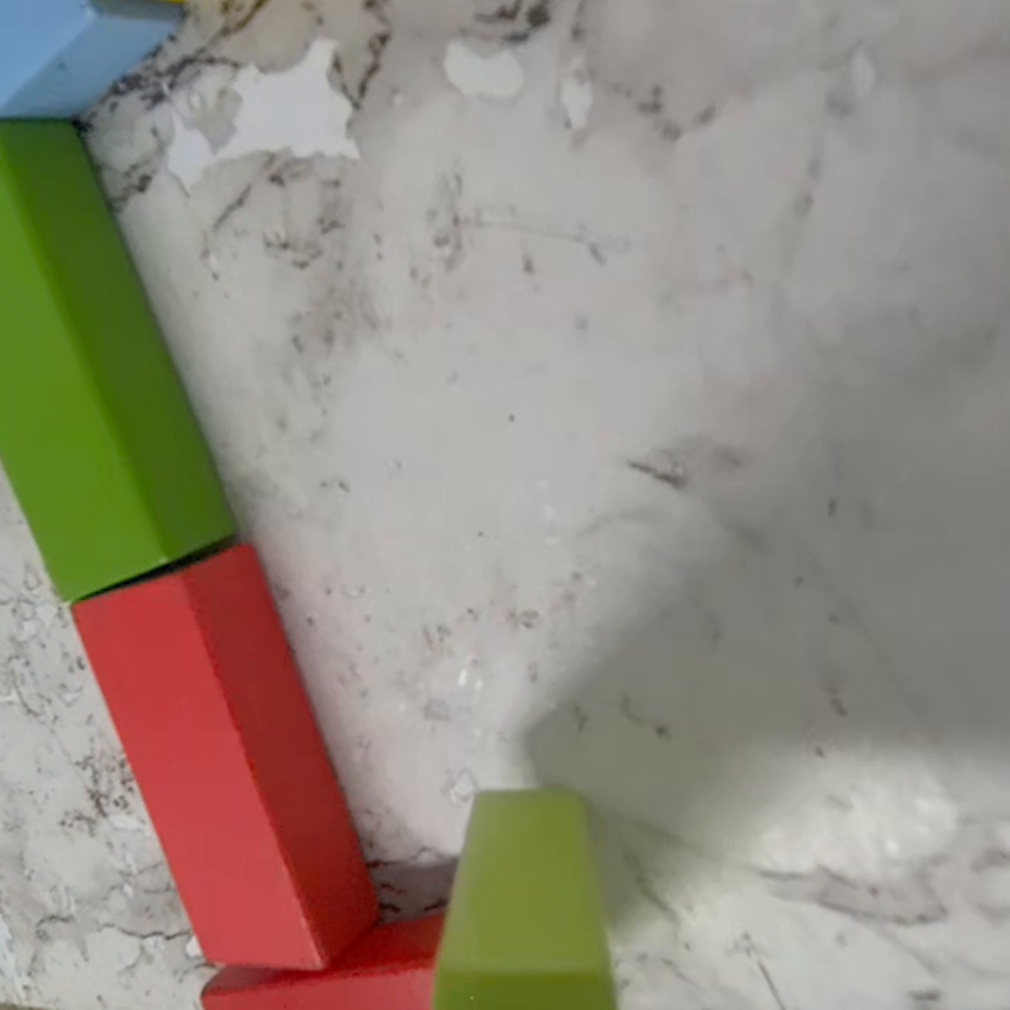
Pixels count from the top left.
Measured along its longest side, the red block @ 187,636 is about 60 millimetres.
